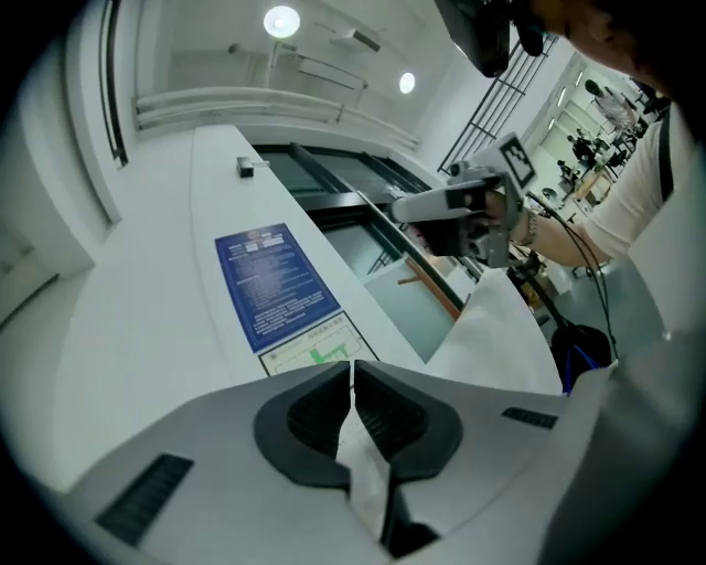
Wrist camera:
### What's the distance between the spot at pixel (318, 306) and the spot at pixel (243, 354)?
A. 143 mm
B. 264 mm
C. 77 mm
B

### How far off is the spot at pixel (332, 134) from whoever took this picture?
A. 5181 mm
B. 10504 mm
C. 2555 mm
C

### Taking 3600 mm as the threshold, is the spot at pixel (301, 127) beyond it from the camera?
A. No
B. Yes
A

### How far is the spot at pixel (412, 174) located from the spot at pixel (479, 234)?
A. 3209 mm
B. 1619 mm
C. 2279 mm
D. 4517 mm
D

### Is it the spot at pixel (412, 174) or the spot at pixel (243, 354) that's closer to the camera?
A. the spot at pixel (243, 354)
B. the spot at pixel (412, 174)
A

